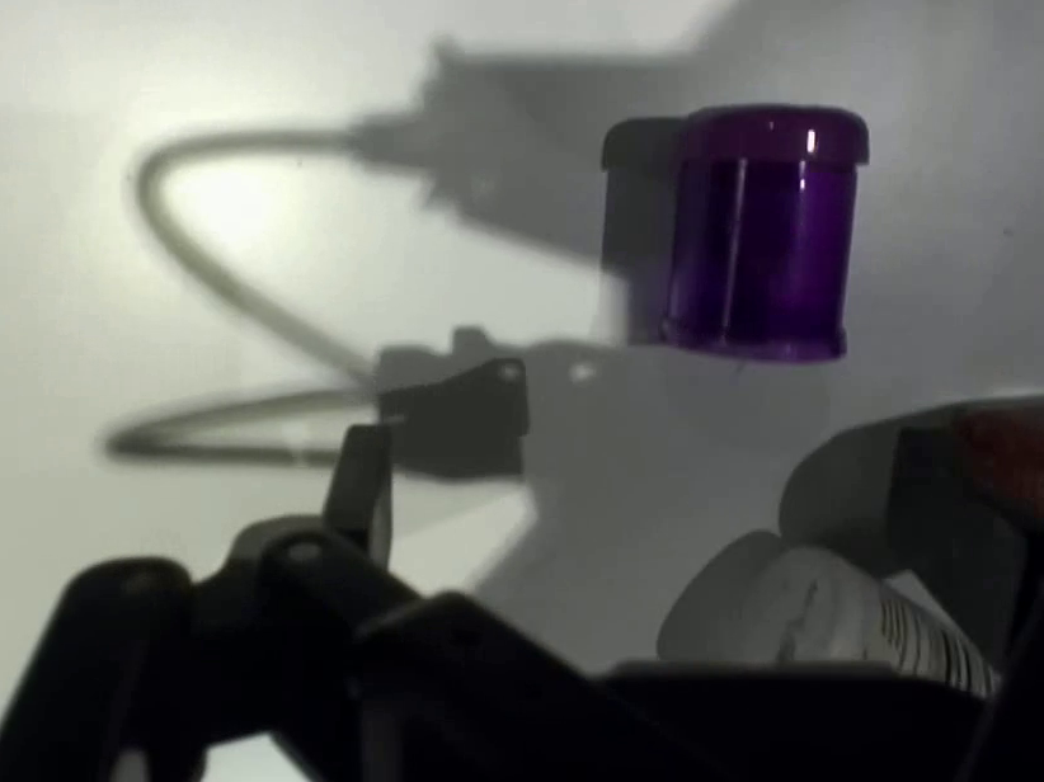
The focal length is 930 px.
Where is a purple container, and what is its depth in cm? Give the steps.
Pixel: (772, 158)
Endpoints: (753, 358), (779, 105)
Span in the image = sqrt((779 - 753)**2 + (358 - 105)**2) = 254 px
Physical span ~ 6.0 cm
Depth = focal length * physical span / span in the image = 930 * 6.0 / 254 = 22.0 cm
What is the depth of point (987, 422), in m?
0.260
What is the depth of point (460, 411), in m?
0.264
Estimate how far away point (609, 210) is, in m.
0.258
